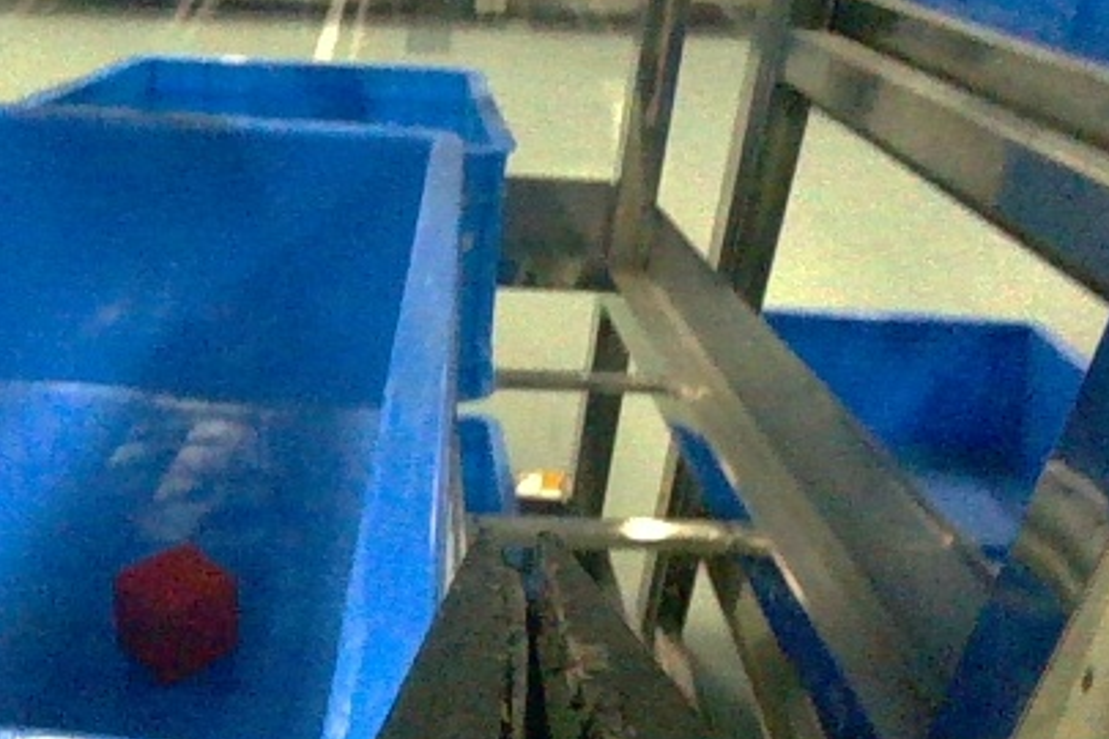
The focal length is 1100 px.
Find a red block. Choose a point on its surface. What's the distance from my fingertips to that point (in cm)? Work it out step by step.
Where the fingertips would meet: at (513, 565), depth ≈ 10.1 cm
Red block: at (176, 600), depth ≈ 42.4 cm
Forward = object depth - fingertip depth = 42.4 - 10.1 = 32.3 cm
Right of the fingertips ≈ -10.2 cm
Down from the fingertips ≈ 8.7 cm
Total distance = √(forward² + right² + down²) = √(32.3² + (-10.2)² + 8.7²) = 35.0 cm
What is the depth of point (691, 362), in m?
0.86
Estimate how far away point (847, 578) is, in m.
0.56
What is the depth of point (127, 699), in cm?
42.6
